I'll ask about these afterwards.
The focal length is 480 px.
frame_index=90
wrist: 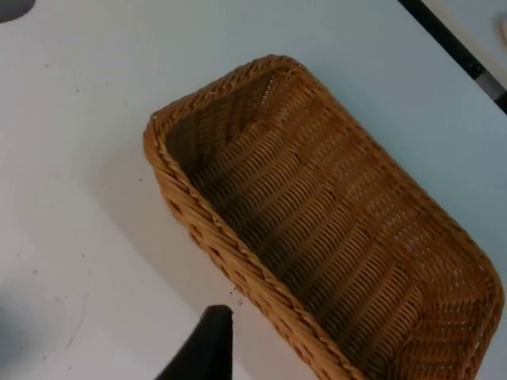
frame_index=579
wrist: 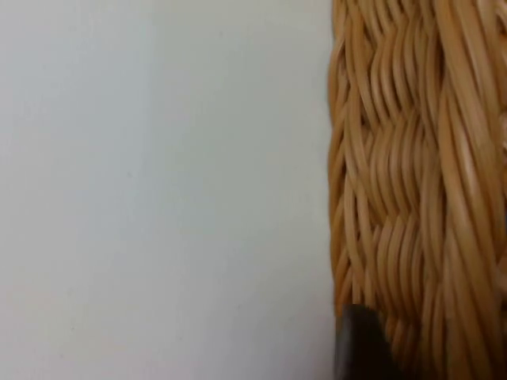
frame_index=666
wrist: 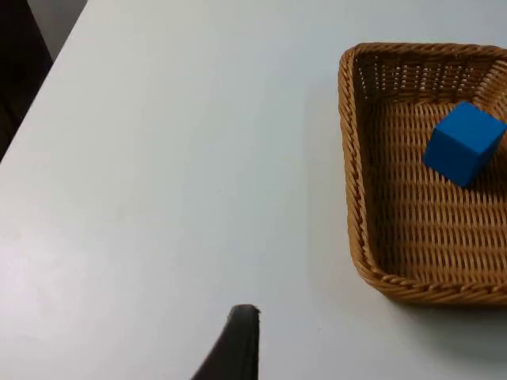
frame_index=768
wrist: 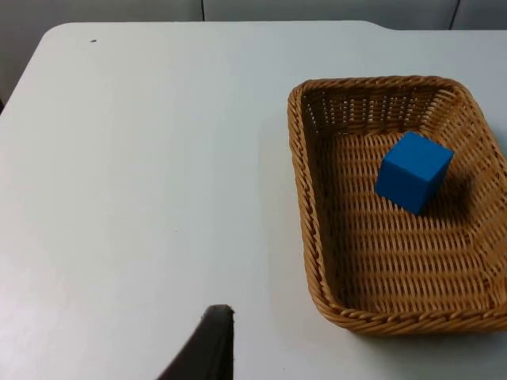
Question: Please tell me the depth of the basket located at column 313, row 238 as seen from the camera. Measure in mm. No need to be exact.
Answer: The camera is 418 mm from the basket located at column 313, row 238.

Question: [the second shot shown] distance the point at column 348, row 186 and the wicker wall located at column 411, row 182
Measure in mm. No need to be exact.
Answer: approx 22 mm

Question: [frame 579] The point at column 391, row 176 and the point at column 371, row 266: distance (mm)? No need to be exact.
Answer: About 22 mm, straight-line.

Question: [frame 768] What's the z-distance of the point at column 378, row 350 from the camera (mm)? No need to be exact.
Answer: I'd estimate 416 mm.

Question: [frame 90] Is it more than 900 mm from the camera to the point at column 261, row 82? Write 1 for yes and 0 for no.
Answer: 0

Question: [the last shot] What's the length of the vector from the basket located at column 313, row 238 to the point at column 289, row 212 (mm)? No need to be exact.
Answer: That's roughly 101 mm.

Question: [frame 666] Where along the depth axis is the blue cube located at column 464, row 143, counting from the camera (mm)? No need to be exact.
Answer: Roughly 457 mm from the viewpoint.

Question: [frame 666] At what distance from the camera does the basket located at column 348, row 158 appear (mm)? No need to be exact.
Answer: I'd say 454 mm.

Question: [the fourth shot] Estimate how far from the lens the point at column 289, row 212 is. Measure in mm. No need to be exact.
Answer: The point at column 289, row 212 sits about 516 mm away.

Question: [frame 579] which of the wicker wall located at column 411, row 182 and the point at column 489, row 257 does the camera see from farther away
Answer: It would be the wicker wall located at column 411, row 182.

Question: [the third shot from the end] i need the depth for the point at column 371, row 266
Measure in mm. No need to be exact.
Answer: The camera is 119 mm from the point at column 371, row 266.

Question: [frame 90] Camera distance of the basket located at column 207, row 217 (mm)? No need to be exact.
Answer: It's about 321 mm away.

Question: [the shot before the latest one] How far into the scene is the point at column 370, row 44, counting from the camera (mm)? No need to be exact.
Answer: Somewhere near 540 mm.

